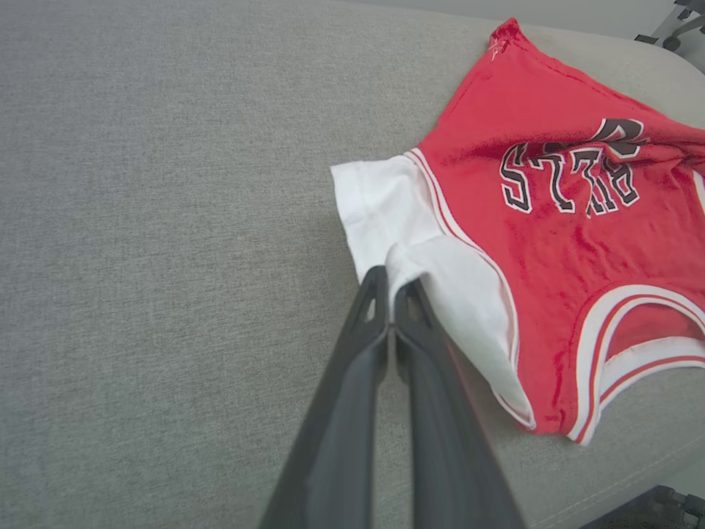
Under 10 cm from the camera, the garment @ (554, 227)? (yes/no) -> No
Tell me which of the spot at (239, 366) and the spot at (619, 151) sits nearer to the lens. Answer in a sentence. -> Comparing the spot at (239, 366) and the spot at (619, 151), the smaller distance from the camera belongs to the spot at (239, 366).
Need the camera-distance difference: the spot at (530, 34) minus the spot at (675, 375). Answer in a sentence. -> The additional distance from the camera to the spot at (530, 34), beyond the spot at (675, 375), is 17.4 cm.
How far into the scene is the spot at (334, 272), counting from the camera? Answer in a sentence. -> Measured from the camera, the spot at (334, 272) is 20.3 cm away.
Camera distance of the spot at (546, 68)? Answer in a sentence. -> The z-distance from the camera to the spot at (546, 68) is 33.6 cm.
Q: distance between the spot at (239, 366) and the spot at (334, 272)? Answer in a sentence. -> The distance of the spot at (239, 366) from the spot at (334, 272) is about 6.8 cm.
